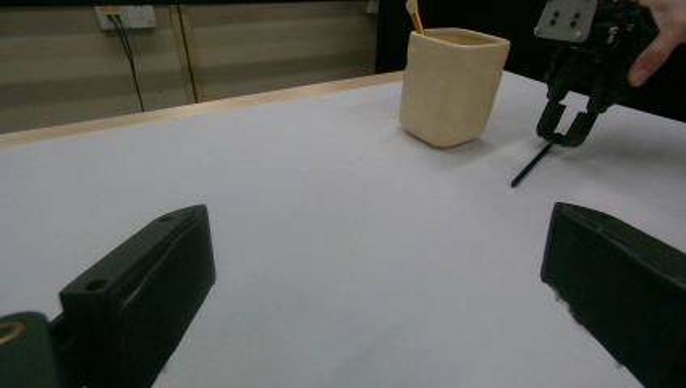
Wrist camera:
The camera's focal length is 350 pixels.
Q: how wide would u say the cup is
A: 0.101 m
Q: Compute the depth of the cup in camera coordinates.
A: 0.331 m
